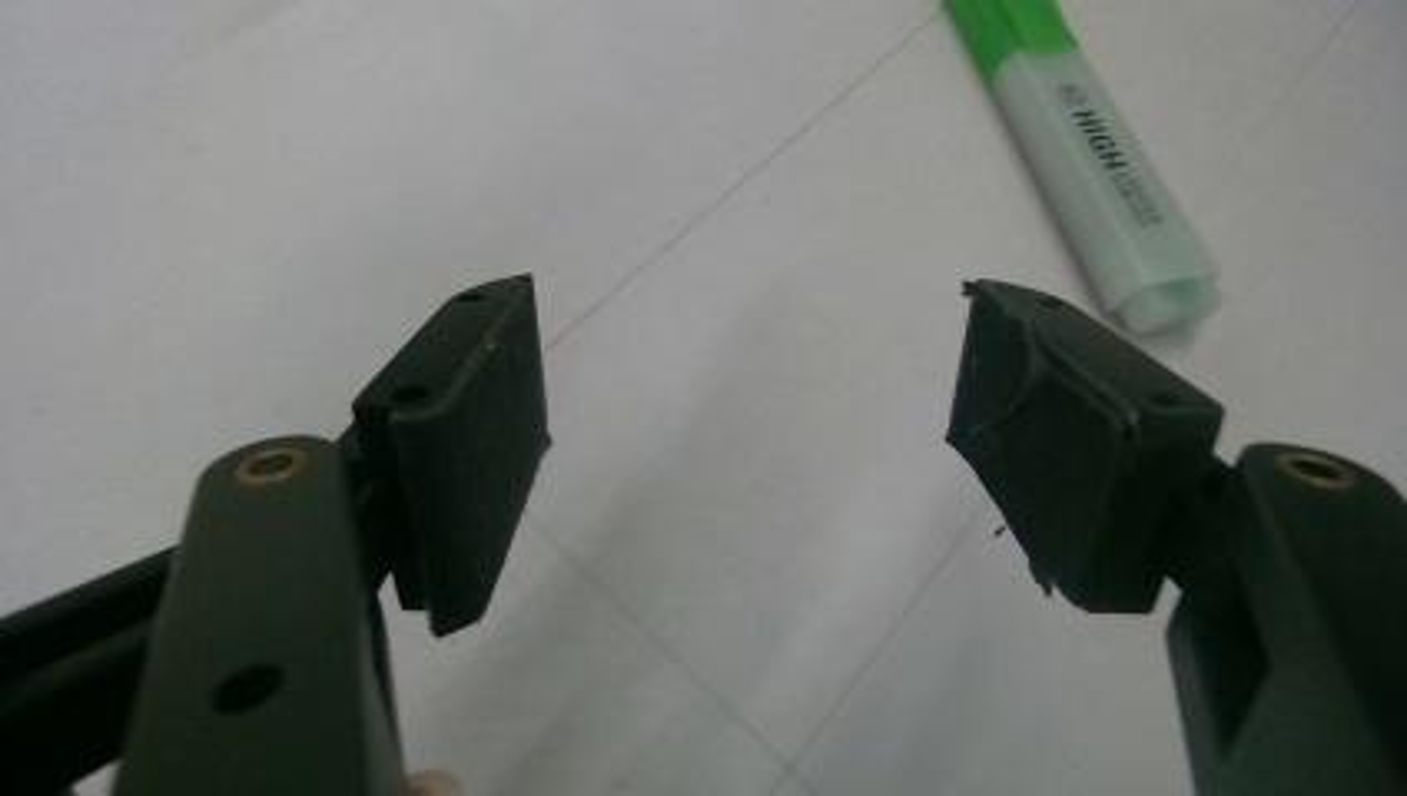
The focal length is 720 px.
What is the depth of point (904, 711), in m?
0.136
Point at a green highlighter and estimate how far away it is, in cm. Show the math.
Pixel: (1149, 266)
Opposite edges: (1040, 178), (1127, 130)
Size in pixels = √((1127 − 1040)² + (178 − 130)²) = 99 px
Physical size ≈ 2.3 cm
Distance from the camera = focal length × physical size / size in pixels = 720 × 2.3 / 99 = 16.7 cm
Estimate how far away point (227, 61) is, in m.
0.190
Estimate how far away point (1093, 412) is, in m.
0.080
